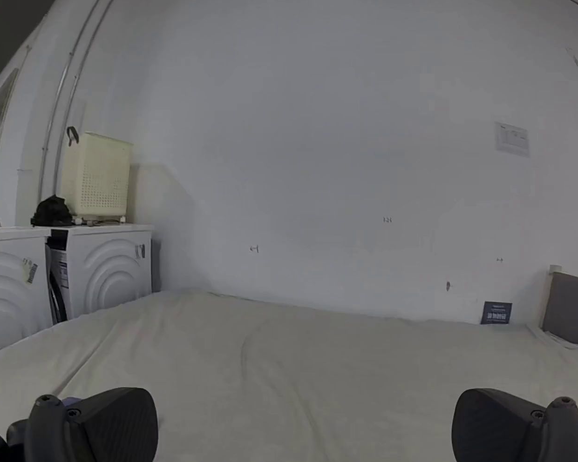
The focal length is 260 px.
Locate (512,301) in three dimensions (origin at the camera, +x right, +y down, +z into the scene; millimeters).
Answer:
(826, 238, 722)

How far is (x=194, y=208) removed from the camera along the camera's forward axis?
104.7 cm

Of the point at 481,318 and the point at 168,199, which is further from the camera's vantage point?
the point at 168,199

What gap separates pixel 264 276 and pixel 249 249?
11.7cm

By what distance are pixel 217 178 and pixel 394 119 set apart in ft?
2.261

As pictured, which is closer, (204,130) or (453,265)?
(453,265)

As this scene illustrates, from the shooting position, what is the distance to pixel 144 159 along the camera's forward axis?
1.118m

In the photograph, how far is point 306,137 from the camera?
2.986ft

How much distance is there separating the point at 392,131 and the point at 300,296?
0.672m

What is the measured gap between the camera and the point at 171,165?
1.075 m

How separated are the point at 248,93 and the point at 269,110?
0.128 metres

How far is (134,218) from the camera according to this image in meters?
1.152

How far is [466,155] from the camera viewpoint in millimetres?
763

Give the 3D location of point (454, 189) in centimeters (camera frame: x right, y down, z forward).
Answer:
(55.7, -15.4, 78.0)

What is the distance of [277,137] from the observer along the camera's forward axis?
0.939 m

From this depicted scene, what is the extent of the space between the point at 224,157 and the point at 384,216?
631mm

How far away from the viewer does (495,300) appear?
2.436ft

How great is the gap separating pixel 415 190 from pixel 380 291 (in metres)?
0.367

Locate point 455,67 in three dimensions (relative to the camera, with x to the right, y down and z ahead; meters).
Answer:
(0.607, -0.640, 0.751)

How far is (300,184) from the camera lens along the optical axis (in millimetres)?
922
